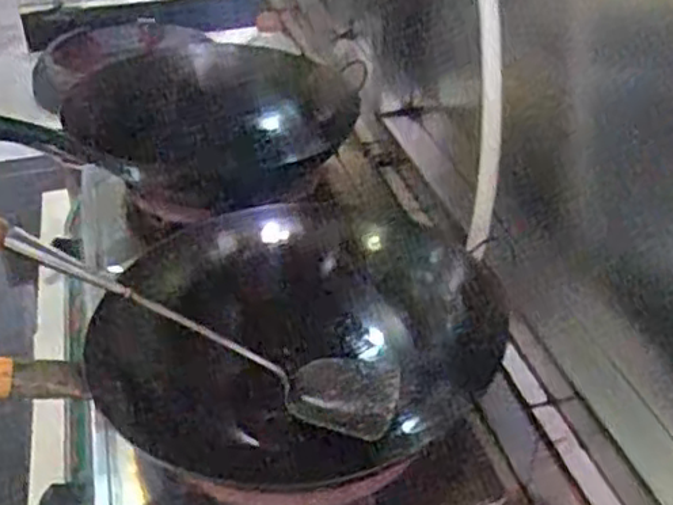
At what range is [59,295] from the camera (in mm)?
1173

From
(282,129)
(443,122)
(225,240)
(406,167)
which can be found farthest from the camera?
(443,122)

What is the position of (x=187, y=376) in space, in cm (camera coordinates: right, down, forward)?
(-12.8, 10.7, 70.3)

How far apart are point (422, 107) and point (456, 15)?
15.3 cm

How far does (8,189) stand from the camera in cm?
142.9

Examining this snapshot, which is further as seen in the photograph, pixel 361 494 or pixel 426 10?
pixel 426 10

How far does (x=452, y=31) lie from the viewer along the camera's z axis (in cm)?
128.8

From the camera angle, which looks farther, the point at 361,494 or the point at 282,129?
the point at 282,129

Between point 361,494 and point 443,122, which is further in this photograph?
point 443,122

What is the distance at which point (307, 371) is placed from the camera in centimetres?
74.2

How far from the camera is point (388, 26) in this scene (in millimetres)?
1291

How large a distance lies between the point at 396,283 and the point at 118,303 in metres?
0.25

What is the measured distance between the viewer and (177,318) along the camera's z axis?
0.73m

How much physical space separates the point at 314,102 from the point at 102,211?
0.34 metres

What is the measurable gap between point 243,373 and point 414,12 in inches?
29.81

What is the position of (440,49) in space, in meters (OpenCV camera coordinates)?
(0.163, -0.319, 1.298)

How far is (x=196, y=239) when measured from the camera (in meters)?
0.81

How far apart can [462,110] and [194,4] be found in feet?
3.13

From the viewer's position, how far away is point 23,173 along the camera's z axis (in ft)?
4.57

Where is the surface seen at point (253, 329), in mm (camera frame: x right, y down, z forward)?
(-77, 71, 758)

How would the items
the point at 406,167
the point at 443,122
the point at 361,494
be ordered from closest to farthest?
the point at 361,494, the point at 406,167, the point at 443,122

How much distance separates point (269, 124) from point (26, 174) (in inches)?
20.72

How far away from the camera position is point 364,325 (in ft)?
2.46
